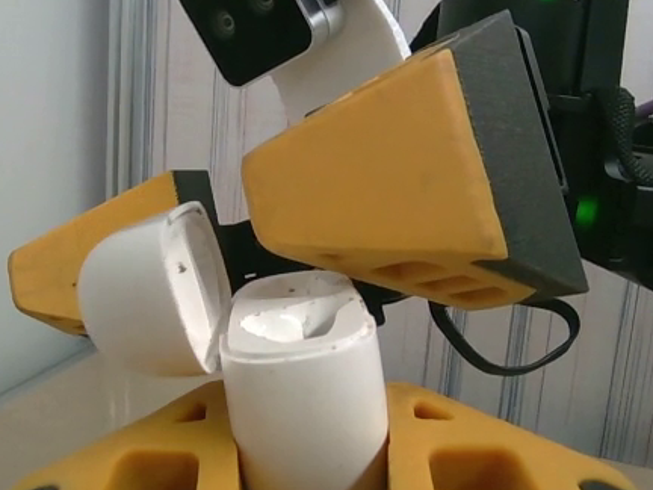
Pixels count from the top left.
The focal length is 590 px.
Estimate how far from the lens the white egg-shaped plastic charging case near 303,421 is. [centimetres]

6.8 centimetres

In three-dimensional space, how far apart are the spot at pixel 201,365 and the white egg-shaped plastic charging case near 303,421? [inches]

0.7 inches

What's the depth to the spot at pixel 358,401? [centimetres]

7.0 centimetres

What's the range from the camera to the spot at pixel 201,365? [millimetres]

78 millimetres

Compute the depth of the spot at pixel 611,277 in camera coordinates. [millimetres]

674 millimetres

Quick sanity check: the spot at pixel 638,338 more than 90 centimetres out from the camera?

no

